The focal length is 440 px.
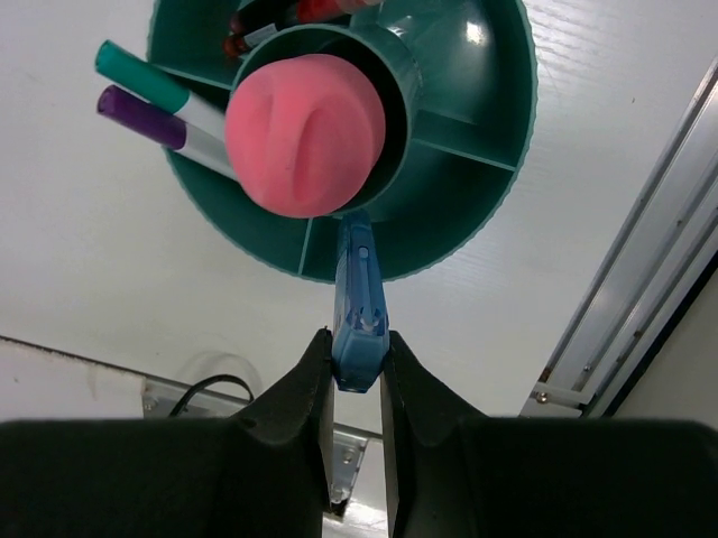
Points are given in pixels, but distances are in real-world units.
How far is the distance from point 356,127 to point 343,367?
62 mm

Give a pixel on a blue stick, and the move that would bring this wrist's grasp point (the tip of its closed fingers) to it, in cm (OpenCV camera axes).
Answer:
(360, 294), offset (0.1, -1.6, -2.6)

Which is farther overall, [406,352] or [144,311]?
[144,311]

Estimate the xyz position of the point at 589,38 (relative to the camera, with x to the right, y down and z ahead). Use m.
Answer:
(0.114, -0.121, 0.223)

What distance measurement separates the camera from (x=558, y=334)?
12.27 inches

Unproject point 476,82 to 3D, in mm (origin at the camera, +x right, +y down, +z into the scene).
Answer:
(55, -96, 220)

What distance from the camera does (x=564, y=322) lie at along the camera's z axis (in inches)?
12.06

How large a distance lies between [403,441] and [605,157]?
0.240m

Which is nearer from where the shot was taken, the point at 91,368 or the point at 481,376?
the point at 481,376

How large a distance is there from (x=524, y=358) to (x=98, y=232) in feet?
1.071

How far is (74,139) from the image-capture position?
0.287m

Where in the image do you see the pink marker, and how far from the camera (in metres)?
(305, 136), 0.107 metres

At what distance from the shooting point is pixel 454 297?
1.009 feet

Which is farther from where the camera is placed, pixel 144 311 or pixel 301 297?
pixel 144 311

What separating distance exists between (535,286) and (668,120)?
120mm

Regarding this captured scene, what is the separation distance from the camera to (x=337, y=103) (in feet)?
0.356

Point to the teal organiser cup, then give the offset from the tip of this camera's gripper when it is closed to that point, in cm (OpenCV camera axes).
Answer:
(471,145), offset (4.6, -7.5, 3.3)

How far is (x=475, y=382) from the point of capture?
13.46 inches

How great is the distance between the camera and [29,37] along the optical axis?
25.9 centimetres

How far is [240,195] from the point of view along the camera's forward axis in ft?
0.698
